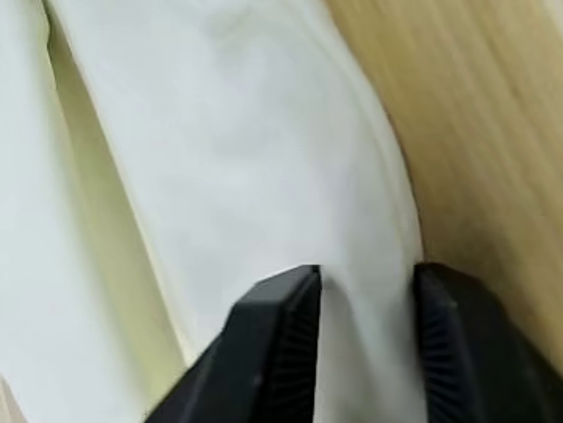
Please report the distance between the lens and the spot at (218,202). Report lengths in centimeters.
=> 12.5 centimeters
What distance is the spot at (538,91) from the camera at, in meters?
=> 0.083 meters
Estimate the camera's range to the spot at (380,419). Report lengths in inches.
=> 3.7 inches
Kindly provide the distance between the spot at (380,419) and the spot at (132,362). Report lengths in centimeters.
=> 8.5 centimeters
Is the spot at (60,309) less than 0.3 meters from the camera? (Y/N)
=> Y
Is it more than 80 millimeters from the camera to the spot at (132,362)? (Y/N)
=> Y
